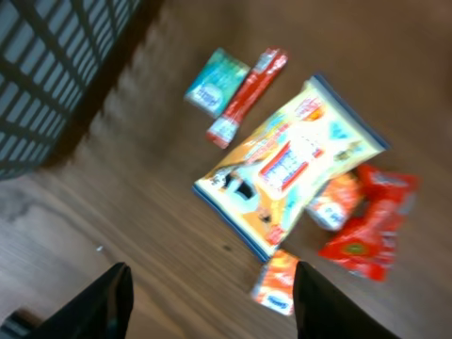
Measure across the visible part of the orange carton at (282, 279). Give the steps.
Actual size ≈ 7.1 cm
Edges: (270, 307), (293, 256)
Size in pixels = √((293 - 270)² + (307 - 256)²) = 56 px
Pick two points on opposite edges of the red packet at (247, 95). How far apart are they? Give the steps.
Actual size ≈ 16.5 cm
Edges: (214, 142), (280, 50)
Size in pixels = √((280 - 214)² + (142 - 50)²) = 113 px
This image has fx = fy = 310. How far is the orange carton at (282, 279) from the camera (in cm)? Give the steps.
Depth = focal length · actual size / size in pixels = 310 · 7.1 / 56 = 39.3 cm
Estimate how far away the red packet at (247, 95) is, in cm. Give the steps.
Depth = focal length · actual size / size in pixels = 310 · 16.5 / 113 = 45.3 cm
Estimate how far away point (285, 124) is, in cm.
40.2
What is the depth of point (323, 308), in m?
0.077
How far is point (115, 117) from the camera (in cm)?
40.4
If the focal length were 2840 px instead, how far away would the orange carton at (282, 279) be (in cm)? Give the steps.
Depth = focal length · actual size / size in pixels = 2840 · 7.1 / 56 = 360.1 cm
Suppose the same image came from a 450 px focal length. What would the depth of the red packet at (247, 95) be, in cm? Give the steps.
Depth = focal length · actual size / size in pixels = 450 · 16.5 / 113 = 65.7 cm
